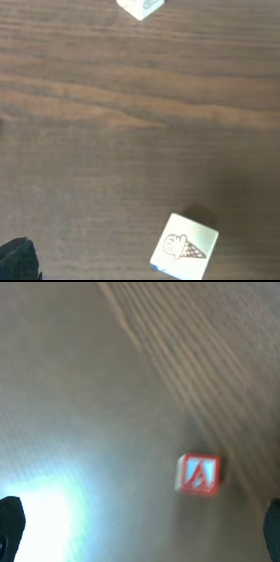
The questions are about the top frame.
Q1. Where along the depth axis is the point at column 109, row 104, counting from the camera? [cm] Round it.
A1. Approximately 28 centimetres.

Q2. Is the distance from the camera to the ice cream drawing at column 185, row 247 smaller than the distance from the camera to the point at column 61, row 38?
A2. yep

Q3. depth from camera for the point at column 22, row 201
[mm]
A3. About 259 millimetres from the camera.

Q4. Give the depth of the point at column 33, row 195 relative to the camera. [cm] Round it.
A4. 26 centimetres, roughly.

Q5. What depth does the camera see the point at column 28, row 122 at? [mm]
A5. Close to 282 millimetres.

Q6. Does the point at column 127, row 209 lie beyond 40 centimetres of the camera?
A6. nope

